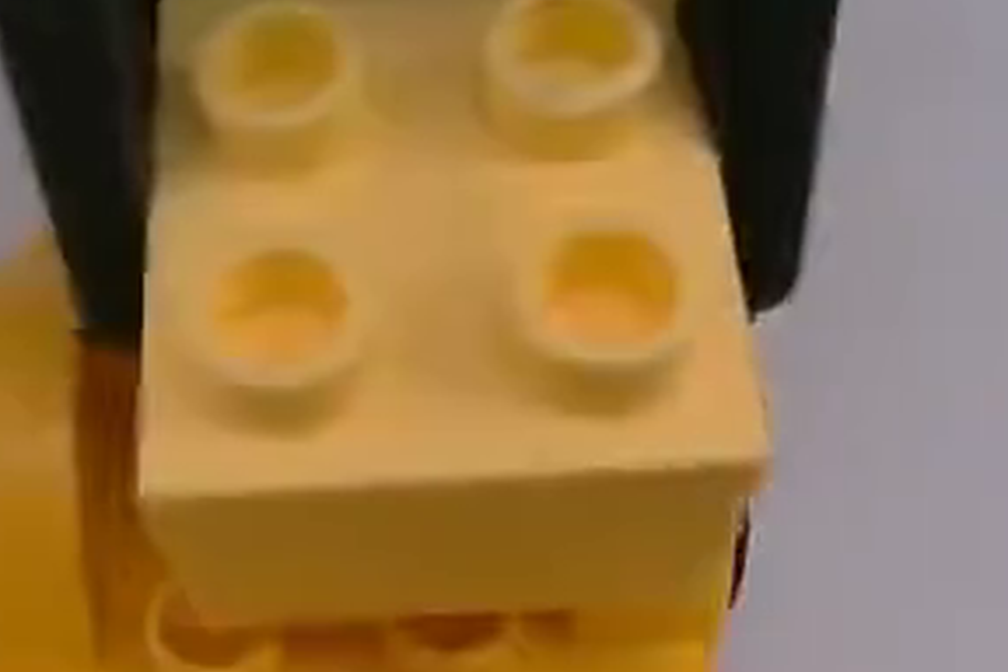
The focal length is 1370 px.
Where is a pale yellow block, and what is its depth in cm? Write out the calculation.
Position in the image: (449, 425)
Edges: (149, 297), (737, 270)
Apparent size = √((737 − 149)² + (297 − 270)²) = 589 px
Actual size ≈ 3.2 cm
Distance = focal length × actual size / apparent size = 1370 × 3.2 / 589 = 7.4 cm
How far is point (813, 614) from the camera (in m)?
0.12
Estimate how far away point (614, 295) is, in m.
0.07
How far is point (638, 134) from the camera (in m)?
0.08
